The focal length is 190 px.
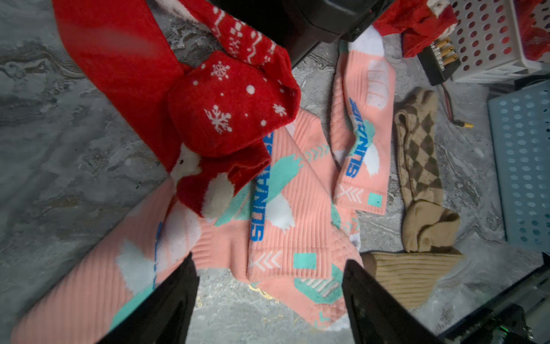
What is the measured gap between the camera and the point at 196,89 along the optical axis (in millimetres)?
149

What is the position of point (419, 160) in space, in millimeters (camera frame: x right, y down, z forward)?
(216, -3, 278)

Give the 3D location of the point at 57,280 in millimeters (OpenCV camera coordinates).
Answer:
(-151, 78, 136)

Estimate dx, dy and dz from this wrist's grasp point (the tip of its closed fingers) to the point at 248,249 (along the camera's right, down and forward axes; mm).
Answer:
(-20, 23, 78)

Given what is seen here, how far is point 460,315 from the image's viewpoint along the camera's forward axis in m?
0.30

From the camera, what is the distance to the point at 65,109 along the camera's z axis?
14.5 cm

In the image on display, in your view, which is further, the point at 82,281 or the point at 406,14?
the point at 406,14

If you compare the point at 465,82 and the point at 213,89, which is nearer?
the point at 213,89

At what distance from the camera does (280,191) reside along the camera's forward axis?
16.7cm

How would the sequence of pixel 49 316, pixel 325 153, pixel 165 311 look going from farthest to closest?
1. pixel 325 153
2. pixel 49 316
3. pixel 165 311

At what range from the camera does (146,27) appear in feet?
0.48

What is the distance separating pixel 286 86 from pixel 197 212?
0.358 feet

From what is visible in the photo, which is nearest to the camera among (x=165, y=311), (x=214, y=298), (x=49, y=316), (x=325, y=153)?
(x=165, y=311)

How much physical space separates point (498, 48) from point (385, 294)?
42.6cm

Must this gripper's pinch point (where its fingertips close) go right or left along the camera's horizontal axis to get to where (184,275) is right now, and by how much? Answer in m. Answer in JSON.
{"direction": "left", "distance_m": 0.038}

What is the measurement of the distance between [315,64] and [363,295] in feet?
0.75

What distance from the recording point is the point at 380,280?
9.27 inches

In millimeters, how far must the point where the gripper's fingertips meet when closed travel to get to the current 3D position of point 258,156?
73

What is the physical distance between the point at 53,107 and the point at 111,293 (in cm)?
13.3

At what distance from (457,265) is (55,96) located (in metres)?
0.53

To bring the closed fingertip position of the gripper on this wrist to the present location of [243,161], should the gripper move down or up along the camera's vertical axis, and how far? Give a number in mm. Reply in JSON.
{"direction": "up", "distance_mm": 52}

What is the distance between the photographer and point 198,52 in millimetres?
185

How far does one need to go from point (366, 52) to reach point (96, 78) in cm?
26.7

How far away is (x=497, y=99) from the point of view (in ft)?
1.23

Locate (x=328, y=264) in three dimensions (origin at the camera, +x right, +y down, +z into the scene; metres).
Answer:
(0.055, 0.091, 0.183)

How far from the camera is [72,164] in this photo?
0.471 feet

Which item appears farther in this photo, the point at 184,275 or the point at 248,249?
the point at 248,249
